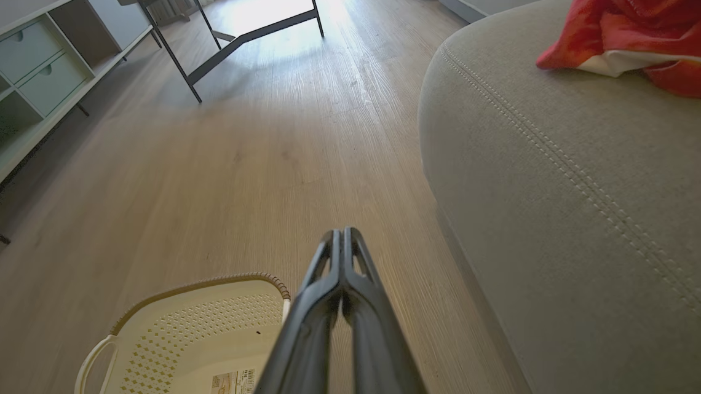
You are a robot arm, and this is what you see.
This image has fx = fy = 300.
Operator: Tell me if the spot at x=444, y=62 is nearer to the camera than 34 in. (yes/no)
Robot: Yes
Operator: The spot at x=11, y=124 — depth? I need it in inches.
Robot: 45.1 in
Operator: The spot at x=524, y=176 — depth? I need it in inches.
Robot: 10.1 in
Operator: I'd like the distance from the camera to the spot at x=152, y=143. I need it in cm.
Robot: 117.5 cm
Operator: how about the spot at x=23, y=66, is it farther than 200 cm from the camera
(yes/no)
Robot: No
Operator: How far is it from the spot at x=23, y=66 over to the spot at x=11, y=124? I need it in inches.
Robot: 9.7 in
